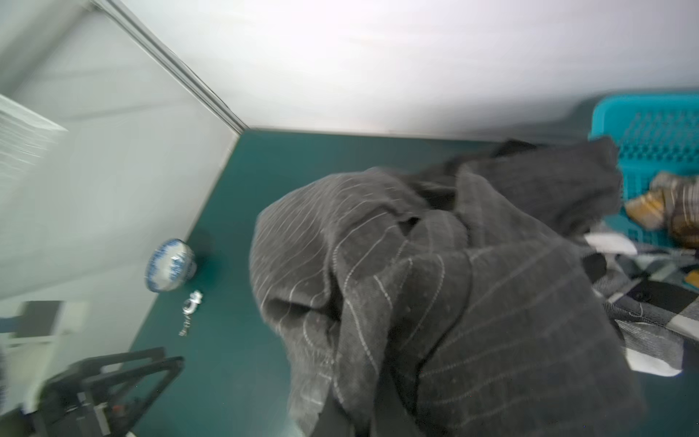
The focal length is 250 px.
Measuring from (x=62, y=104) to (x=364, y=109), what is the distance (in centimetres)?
59.0

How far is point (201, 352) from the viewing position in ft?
1.708

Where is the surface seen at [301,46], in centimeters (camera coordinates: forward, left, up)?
(44.2, 9.0, 28.2)

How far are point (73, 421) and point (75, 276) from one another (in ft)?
1.520

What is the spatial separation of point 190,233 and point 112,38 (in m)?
0.431

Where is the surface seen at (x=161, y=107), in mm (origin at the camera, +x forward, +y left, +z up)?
(607, 472, 246)

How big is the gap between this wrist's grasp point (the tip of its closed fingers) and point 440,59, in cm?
42.6

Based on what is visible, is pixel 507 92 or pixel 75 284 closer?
pixel 507 92

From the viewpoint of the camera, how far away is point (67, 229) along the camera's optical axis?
50.9cm

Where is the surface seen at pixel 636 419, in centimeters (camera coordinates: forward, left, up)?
(7.7, -9.0, -6.1)

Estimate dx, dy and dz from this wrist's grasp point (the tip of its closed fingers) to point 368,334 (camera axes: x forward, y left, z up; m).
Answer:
(-0.025, -0.006, 0.018)

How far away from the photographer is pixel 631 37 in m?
0.292

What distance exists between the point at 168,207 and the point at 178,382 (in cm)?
40.0

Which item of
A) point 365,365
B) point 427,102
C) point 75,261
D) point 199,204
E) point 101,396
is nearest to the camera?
point 365,365

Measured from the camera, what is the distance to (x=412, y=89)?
0.451m

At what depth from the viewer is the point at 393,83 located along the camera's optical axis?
1.484 feet

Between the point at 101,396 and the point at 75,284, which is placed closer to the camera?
the point at 101,396

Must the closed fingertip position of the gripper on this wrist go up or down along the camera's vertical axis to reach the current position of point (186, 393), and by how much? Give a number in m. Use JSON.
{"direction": "down", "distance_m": 0.292}

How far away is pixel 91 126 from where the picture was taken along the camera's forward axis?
51.0 cm

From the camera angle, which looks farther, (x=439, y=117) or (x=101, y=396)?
(x=439, y=117)

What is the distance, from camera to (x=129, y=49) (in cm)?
53.2

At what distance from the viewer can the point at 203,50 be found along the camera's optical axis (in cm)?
52.7

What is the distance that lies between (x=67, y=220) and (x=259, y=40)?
52.3 cm

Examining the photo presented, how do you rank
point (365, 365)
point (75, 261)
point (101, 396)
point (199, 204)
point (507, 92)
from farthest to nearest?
point (199, 204) > point (75, 261) > point (507, 92) > point (101, 396) > point (365, 365)

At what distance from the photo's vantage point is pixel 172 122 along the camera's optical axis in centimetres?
63.3

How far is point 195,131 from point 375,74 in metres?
0.536

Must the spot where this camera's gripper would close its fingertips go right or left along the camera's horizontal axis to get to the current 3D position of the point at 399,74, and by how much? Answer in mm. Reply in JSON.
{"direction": "right", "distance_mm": 87}
